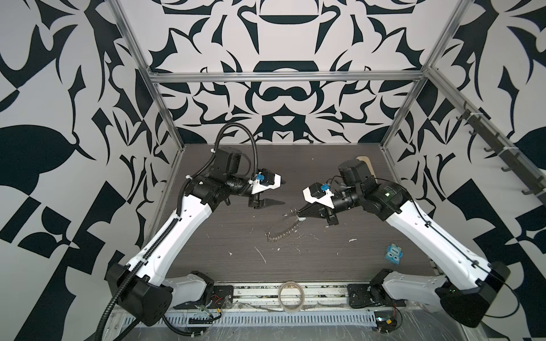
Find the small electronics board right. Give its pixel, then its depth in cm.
(382, 318), 73.4 cm
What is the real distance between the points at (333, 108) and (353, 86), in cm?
13.7
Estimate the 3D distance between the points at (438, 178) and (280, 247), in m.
0.70
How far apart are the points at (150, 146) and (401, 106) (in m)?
1.23
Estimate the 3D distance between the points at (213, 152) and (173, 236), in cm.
21.5
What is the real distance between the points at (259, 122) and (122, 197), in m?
0.70
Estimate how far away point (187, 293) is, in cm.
57.5
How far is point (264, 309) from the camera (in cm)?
73.4
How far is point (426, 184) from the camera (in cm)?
94.7
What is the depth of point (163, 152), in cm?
110.1
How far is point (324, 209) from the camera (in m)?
0.57
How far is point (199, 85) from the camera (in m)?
0.99
